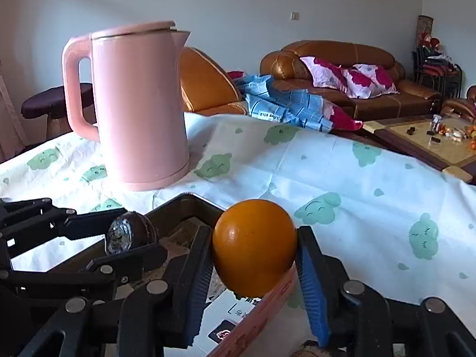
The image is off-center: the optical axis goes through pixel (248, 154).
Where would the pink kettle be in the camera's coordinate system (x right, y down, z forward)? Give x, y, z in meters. [-0.151, -0.042, 0.350]
